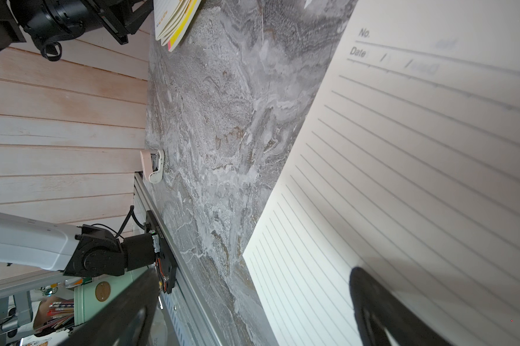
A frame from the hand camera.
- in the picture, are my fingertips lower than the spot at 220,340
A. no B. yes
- A.
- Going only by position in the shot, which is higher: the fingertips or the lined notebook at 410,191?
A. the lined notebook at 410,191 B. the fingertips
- A.
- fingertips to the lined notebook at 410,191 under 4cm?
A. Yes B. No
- B.
